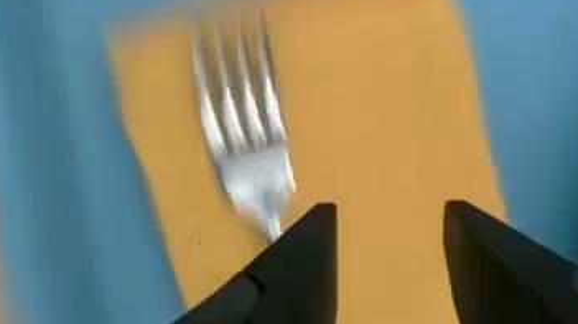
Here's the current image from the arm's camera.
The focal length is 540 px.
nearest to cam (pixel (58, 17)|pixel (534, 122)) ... Pixel (58, 17).
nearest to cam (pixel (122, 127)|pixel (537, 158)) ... Pixel (122, 127).
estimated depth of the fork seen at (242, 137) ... 17.8 centimeters.
